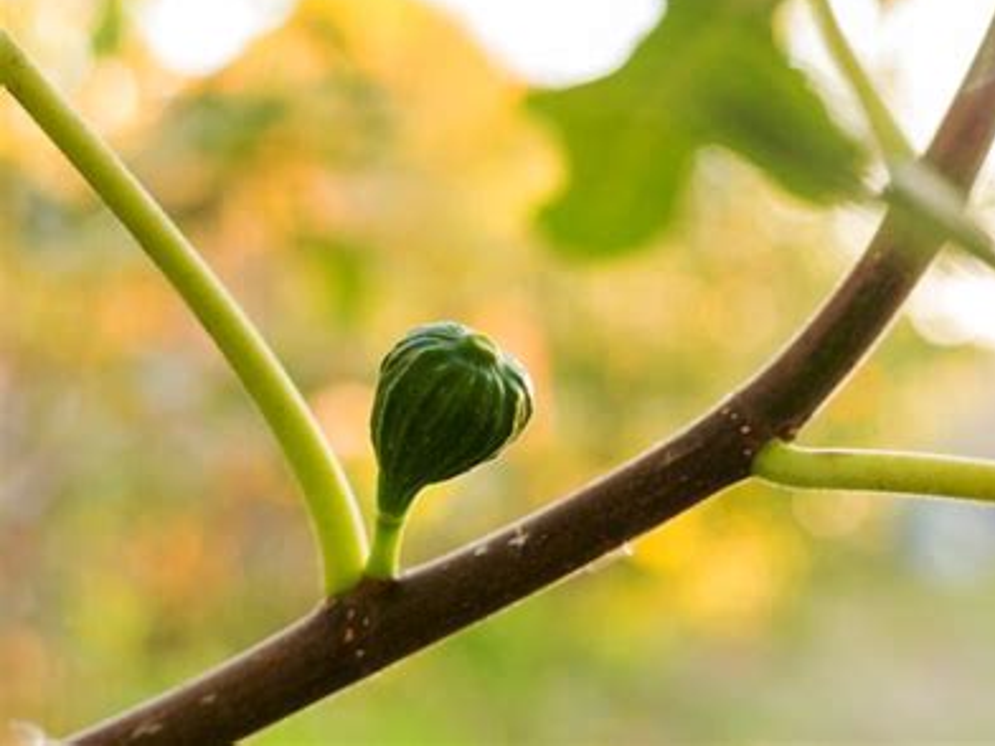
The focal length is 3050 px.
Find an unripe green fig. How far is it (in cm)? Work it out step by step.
Pixel: (440, 417)
Opposite edges: (369, 574), (483, 336)
Size in pixels = √((483 - 369)² + (574 - 336)²) = 264 px
Real size ≈ 3.5 cm
Distance from the camera = focal length · real size / size in pixels = 3050 · 3.5 / 264 = 40.4 cm
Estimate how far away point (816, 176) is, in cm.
27.8
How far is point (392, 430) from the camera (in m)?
0.402
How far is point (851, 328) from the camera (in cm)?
38.1
